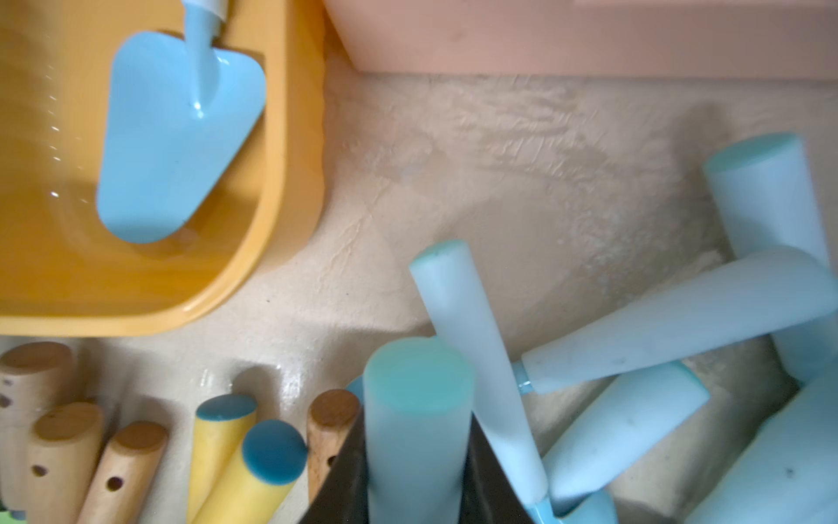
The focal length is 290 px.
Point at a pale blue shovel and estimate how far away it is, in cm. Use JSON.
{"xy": [187, 90], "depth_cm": 13.5}
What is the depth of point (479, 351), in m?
0.115
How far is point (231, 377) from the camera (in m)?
0.156
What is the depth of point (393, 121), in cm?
14.4
